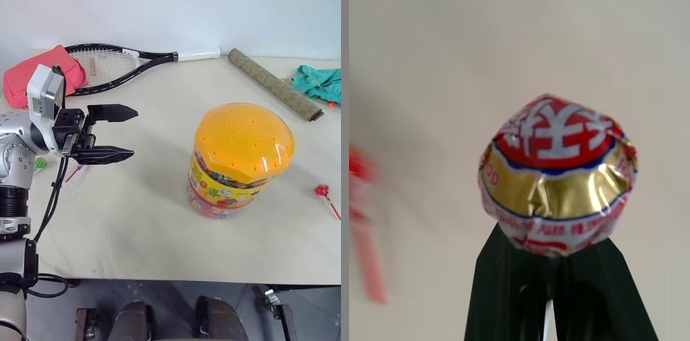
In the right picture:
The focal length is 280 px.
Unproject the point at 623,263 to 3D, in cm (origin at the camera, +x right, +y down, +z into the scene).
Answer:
(2.5, 2.2, 6.7)

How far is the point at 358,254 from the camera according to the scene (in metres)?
0.160

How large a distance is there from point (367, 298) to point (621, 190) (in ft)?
0.525

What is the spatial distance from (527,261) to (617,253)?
0.023 m

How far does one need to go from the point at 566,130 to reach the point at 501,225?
0.025 metres

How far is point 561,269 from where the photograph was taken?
0.066 m

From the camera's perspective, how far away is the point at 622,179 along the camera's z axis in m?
0.060

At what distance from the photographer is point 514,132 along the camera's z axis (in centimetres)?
6.2

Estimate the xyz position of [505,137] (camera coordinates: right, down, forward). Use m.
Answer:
(-0.003, -0.007, 0.063)

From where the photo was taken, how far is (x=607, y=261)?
0.217 ft

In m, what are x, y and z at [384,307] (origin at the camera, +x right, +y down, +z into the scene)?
(-0.075, 0.076, 0.156)

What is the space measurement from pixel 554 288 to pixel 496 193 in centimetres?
2.7

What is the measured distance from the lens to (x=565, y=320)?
64 mm

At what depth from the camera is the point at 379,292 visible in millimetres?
159

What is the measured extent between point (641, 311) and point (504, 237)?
0.114 ft

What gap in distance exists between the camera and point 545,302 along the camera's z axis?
6.4 cm

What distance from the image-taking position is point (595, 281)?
61 millimetres
